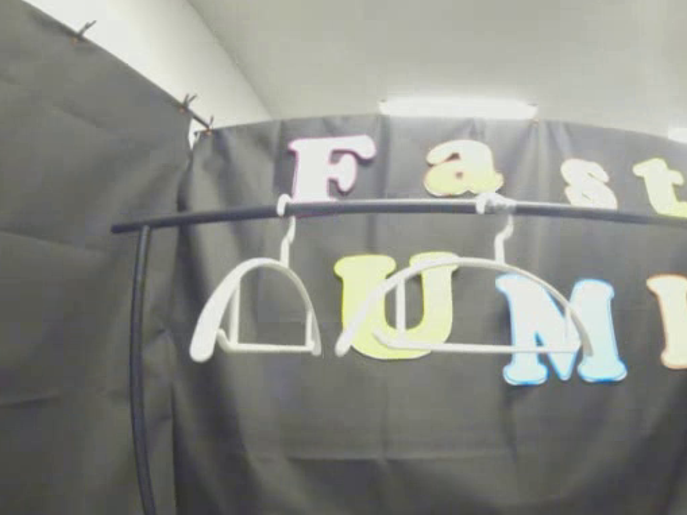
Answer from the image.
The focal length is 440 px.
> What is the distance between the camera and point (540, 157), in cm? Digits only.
126.2
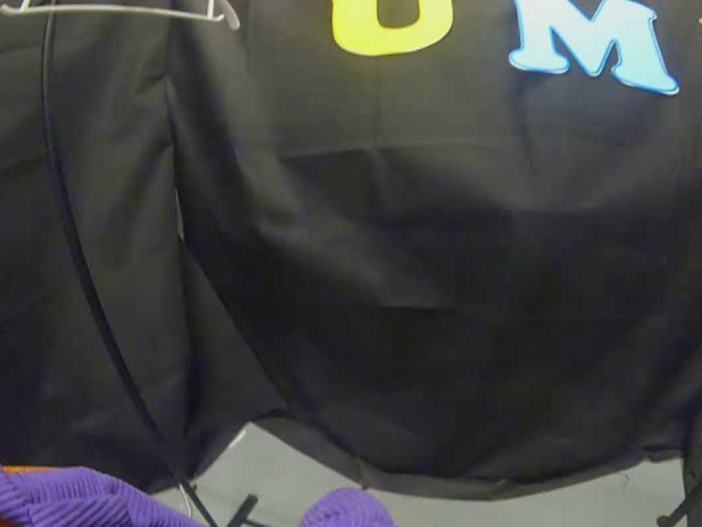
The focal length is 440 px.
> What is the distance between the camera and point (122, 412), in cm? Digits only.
86.4
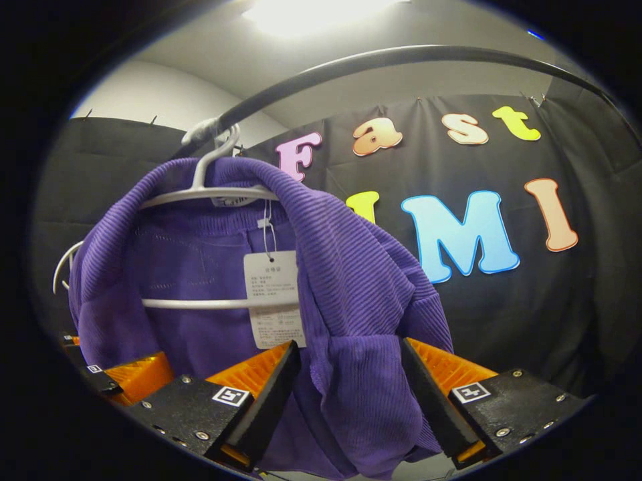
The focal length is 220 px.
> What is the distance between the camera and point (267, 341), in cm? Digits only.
15.6
